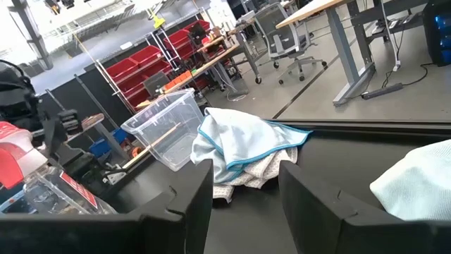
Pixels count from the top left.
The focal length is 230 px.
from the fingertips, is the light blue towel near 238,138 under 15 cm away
No.
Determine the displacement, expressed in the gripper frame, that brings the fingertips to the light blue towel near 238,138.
1.0 cm to the right, then 9.6 cm down, then 26.0 cm forward.
